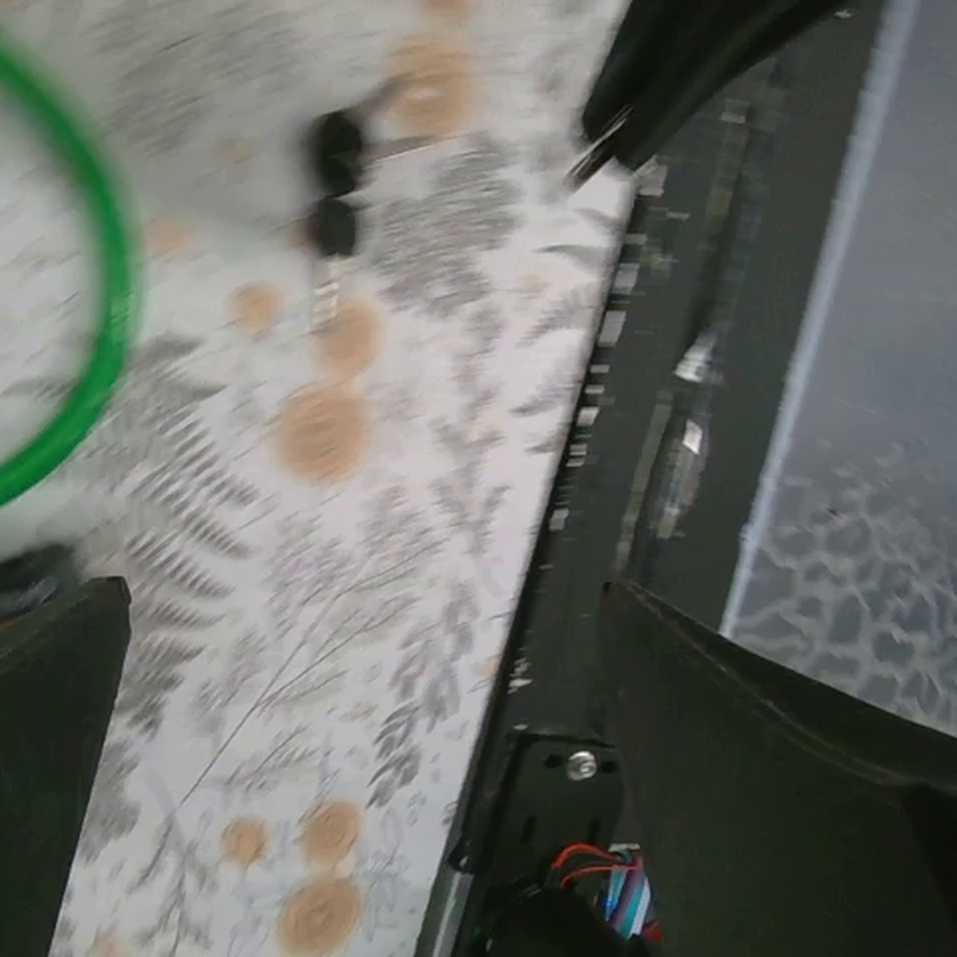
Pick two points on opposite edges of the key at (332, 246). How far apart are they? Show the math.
Physical size ≈ 4.7 cm
Opposite edges: (332, 198), (332, 321)
Size in the image = 321 - 198 = 123 px
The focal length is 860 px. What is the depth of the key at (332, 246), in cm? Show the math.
Depth = focal length * physical size / size in the image = 860 * 4.7 / 123 = 32.9 cm
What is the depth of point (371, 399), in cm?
35.6
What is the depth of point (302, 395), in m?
0.345
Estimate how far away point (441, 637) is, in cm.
38.5
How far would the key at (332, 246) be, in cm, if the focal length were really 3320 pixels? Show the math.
Depth = focal length * physical size / size in the image = 3320 * 4.7 / 123 = 126.9 cm
